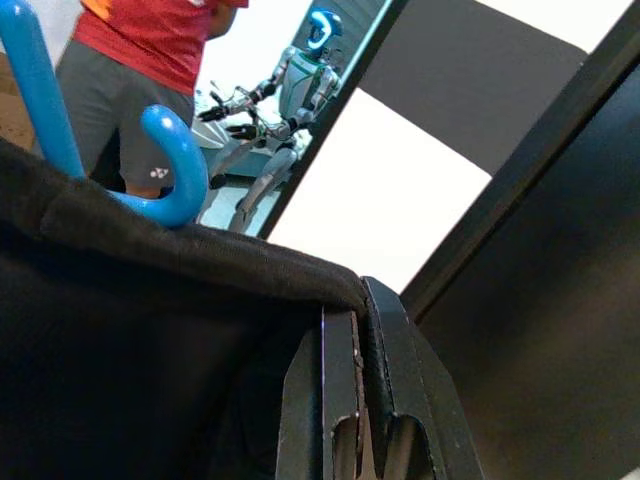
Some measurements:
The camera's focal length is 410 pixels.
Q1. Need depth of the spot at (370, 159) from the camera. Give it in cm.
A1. 79.1cm from the camera.

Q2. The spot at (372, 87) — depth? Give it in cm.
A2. Looks like 77.1cm.

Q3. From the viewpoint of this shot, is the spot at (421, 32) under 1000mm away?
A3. Yep

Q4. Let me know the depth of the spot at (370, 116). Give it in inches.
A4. 30.7in from the camera.

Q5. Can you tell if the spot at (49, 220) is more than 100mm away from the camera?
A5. Nope

